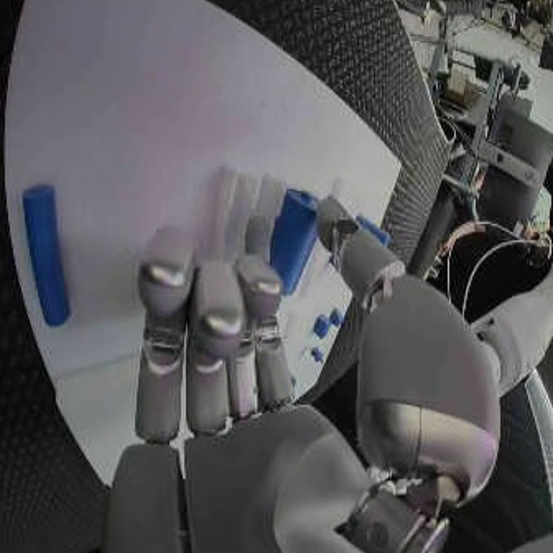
closest to lens, pixel x=384, y=218 or pixel x=343, y=35: Pixel x=343, y=35.
farthest of pixel x=292, y=349 and pixel x=384, y=102: Pixel x=292, y=349.
pixel x=362, y=81 distance from lens: 0.16 m.
camera range gap pixel x=420, y=120 over pixel x=244, y=224: 0.12 m.
point-to-point distance pixel x=244, y=224–pixel x=384, y=102: 0.19 m.
line length pixel x=384, y=218 to pixel x=420, y=120: 0.14 m.
